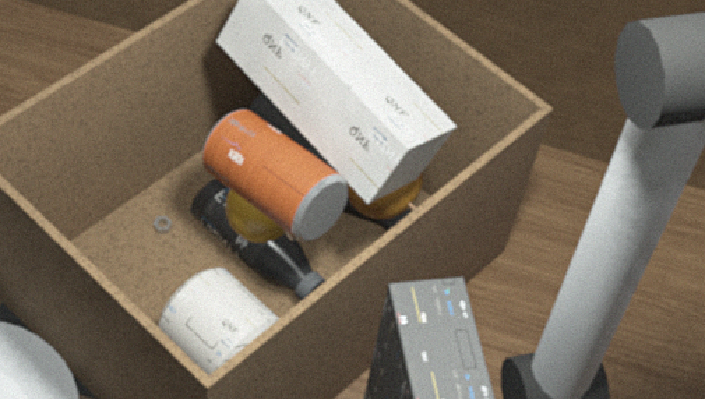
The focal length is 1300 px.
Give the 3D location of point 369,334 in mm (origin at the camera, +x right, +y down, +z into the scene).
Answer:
(15, 118, 1139)

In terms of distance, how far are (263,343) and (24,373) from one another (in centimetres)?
30.5

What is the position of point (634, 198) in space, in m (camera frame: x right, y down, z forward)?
(0.169, 0.000, 0.782)

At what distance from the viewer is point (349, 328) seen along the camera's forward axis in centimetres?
108.9

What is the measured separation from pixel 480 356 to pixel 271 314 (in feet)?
0.965

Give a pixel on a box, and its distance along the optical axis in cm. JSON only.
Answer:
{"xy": [334, 84], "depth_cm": 108.6}

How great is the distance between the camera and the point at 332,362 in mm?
1112

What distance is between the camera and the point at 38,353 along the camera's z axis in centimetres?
116.4

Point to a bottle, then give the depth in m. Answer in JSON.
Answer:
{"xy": [261, 258], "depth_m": 1.215}

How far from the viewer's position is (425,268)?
1.140 meters

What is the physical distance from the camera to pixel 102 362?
1084mm

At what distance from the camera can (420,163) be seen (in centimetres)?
112.6

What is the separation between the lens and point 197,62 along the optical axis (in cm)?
122.2

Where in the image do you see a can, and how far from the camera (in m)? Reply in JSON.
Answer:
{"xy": [275, 175], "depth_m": 1.092}

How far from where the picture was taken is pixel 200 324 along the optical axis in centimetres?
112.2
